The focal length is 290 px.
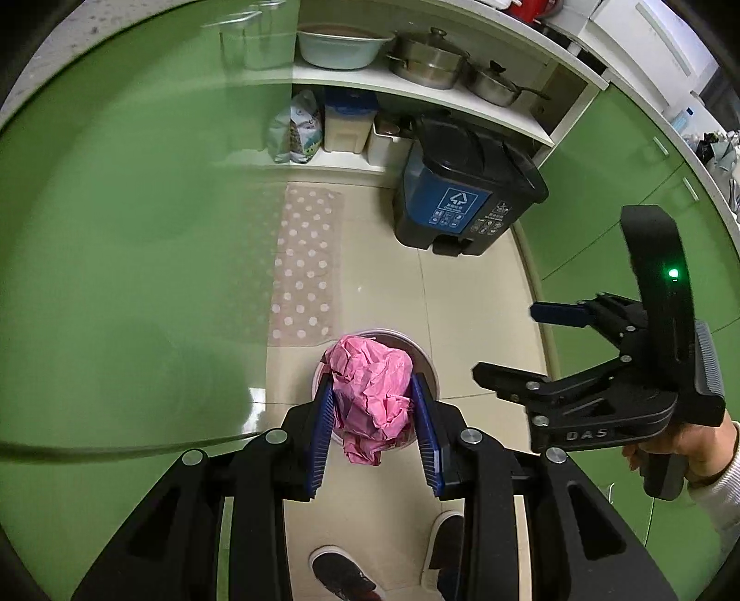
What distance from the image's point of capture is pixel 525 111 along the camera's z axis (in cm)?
80.0

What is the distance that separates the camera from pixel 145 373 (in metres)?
0.133

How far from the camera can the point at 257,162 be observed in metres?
0.407

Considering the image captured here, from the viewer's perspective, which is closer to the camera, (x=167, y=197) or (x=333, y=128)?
(x=167, y=197)

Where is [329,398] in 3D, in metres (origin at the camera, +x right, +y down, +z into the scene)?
(-0.017, 0.033, 0.105)

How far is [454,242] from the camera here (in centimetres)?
92.0

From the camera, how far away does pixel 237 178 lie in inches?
12.29

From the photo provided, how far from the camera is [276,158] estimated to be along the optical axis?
1.962ft

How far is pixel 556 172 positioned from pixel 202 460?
114.3 cm

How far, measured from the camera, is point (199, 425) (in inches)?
8.59

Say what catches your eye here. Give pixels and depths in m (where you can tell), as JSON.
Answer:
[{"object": "round pink waste bin", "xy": [415, 350]}, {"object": "crumpled pink paper ball", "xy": [370, 389], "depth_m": 0.107}]

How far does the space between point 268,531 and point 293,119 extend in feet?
3.127

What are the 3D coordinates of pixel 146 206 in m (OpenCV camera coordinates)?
(-0.136, -0.064, 0.121)

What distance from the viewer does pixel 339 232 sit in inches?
35.64

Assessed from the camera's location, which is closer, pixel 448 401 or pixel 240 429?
pixel 240 429

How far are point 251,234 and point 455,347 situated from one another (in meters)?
0.649

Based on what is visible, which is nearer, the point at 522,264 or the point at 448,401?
the point at 448,401

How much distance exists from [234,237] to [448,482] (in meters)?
0.381
